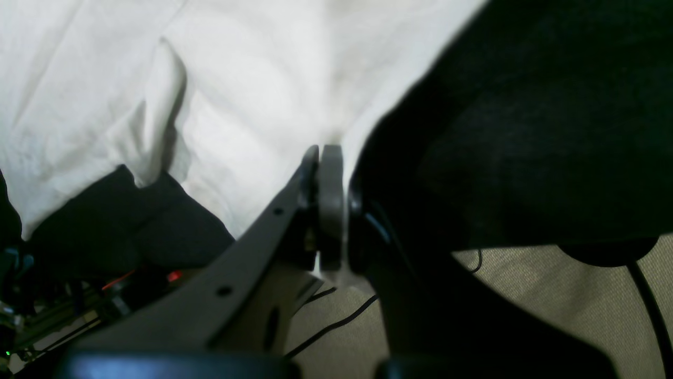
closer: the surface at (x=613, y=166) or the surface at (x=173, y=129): The surface at (x=613, y=166)
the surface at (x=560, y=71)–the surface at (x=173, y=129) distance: 17.6 cm
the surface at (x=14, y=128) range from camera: 29.4 cm
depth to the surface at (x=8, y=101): 28.2 cm
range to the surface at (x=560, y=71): 7.7 cm
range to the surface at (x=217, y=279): 6.1 cm
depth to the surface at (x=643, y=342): 69.8 cm
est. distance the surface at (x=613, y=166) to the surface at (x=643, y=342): 100.1 cm
